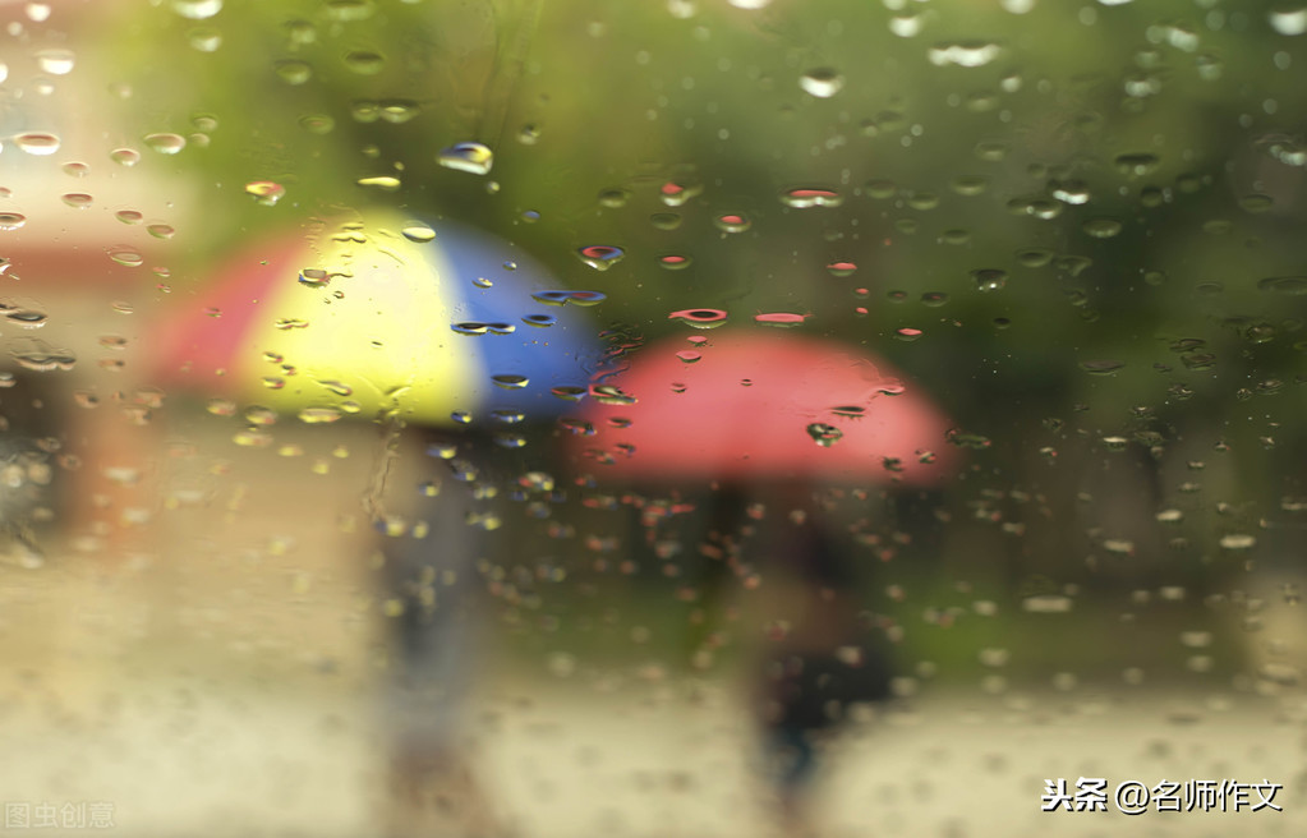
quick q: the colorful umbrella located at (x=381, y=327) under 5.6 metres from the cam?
yes
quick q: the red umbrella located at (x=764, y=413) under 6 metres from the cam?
yes
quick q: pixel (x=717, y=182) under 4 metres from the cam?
yes
